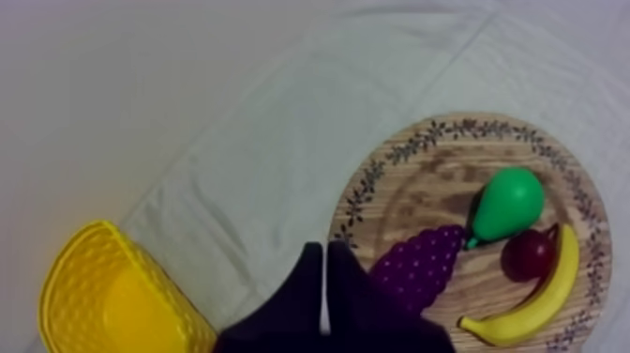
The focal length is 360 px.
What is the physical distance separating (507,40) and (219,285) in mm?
512

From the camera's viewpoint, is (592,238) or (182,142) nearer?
(592,238)

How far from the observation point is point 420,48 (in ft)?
1.542

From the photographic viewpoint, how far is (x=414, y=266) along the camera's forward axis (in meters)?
0.323

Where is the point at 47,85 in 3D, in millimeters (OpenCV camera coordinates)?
(-289, -101, 304)

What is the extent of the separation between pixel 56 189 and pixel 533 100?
0.625 m

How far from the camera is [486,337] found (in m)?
0.305

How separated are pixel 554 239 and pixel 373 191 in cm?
21.0

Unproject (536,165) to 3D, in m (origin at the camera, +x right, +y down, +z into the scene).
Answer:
(0.256, -0.016, 0.363)

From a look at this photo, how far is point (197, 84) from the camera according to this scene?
45.1 centimetres

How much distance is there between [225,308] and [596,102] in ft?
1.816

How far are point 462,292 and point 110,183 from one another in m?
0.459

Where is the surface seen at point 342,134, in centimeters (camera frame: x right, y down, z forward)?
(3.4, -5.5, 45.0)

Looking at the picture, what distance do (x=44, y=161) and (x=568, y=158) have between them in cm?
62.4

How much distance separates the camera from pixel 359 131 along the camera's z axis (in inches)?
17.56

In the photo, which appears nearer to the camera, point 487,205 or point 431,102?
point 487,205

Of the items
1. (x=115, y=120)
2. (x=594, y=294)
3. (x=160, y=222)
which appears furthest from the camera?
(x=160, y=222)

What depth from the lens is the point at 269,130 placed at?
48.0cm

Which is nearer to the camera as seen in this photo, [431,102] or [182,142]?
[431,102]

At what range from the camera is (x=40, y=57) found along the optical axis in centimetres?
28.1

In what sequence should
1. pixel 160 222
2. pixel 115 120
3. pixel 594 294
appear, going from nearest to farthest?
pixel 594 294 < pixel 115 120 < pixel 160 222

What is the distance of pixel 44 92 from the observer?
305 mm

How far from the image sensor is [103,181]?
0.429m
